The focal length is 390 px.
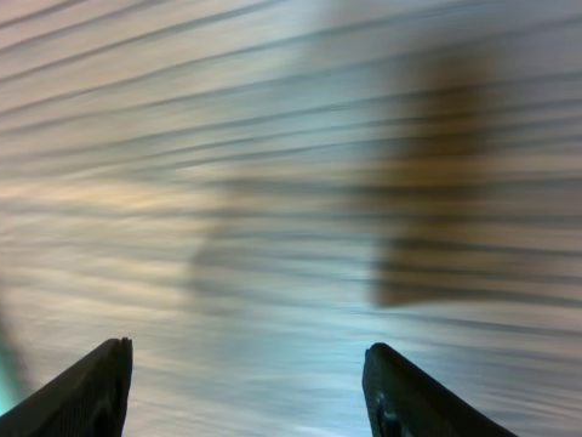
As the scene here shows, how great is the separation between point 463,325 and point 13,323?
0.17m

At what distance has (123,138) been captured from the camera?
110 millimetres

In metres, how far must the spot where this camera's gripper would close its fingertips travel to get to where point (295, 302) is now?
0.03

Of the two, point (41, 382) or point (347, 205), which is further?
point (41, 382)

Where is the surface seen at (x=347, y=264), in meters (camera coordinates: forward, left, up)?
(0.109, -0.015, -0.012)

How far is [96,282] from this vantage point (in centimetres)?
13.3

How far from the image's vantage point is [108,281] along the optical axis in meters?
0.13

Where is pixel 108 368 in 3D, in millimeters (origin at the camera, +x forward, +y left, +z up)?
(78, 38, -31)

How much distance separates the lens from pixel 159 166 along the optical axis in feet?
0.36

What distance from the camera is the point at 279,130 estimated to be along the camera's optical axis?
0.328 feet

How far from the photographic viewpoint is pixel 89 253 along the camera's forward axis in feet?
0.42

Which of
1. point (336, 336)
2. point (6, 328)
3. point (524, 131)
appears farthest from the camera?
point (6, 328)

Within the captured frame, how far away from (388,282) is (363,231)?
16mm

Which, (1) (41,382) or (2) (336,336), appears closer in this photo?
(2) (336,336)

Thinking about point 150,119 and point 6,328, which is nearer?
point 150,119

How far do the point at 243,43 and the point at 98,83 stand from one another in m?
0.04

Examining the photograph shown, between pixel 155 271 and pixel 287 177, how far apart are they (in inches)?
2.18

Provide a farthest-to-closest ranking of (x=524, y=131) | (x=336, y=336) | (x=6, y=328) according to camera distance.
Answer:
(x=6, y=328) > (x=336, y=336) > (x=524, y=131)

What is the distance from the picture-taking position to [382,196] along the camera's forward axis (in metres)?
0.10

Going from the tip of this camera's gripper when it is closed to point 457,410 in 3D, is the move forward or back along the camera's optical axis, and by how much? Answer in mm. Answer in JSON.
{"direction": "back", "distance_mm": 30}

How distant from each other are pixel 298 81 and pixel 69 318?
0.12 metres

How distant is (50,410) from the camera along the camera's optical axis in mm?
58

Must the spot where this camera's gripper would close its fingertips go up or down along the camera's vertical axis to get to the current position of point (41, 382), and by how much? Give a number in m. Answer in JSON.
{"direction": "down", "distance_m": 0.038}

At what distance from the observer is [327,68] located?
9.3 centimetres

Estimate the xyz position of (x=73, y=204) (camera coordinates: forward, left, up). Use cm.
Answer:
(12.3, 7.2, 0.5)

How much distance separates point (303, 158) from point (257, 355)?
6.6cm

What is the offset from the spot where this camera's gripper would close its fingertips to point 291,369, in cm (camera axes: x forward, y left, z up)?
(3.1, -1.0, -1.4)
